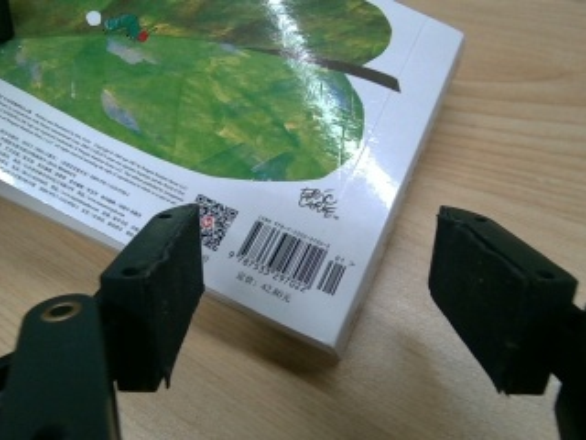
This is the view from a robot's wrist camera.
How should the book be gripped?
Gently, across its thickness

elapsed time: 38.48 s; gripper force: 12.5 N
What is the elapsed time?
The elapsed time is 38.48 s.

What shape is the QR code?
Square

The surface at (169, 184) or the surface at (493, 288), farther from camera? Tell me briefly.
The surface at (169, 184) is more distant.

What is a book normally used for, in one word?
Reading

